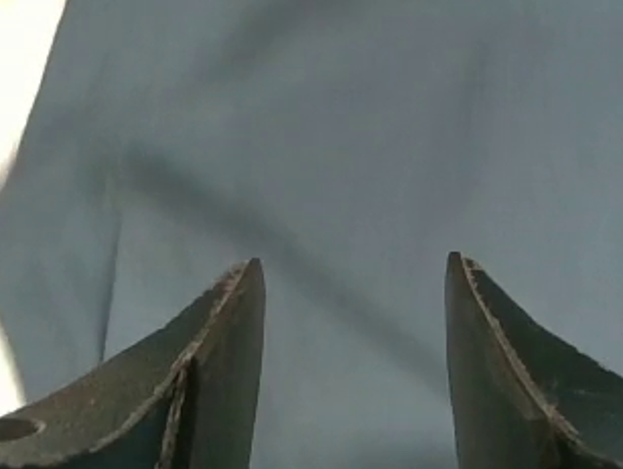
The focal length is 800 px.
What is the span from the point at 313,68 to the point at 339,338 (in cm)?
9.4

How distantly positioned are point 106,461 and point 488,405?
0.053 metres

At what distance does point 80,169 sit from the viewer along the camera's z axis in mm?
250

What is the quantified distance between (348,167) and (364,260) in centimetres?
3.3

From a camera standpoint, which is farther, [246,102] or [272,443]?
[272,443]

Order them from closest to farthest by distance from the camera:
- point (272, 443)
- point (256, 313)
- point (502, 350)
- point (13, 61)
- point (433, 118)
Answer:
1. point (502, 350)
2. point (256, 313)
3. point (13, 61)
4. point (433, 118)
5. point (272, 443)

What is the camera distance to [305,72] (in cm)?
24.8

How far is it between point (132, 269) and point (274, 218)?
0.049m

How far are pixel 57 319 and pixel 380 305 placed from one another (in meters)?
0.107

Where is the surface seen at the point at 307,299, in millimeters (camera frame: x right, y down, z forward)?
(-1, 22, 273)

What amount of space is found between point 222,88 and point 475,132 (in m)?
0.085

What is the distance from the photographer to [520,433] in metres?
0.081

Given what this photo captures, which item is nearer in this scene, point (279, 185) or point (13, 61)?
point (13, 61)

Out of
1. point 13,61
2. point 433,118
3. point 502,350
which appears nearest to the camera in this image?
point 502,350

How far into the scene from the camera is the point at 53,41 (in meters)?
0.236

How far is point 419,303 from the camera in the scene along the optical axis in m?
0.279

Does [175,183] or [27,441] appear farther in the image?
[175,183]

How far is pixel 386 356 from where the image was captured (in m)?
0.284

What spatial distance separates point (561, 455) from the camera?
0.067 metres

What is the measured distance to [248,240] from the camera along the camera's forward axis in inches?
10.40

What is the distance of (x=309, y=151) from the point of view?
0.257 meters

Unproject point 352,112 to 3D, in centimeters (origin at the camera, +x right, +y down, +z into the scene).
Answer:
(1.3, -3.9, 25.4)

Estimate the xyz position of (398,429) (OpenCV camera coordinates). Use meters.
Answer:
(0.032, 0.071, 0.295)
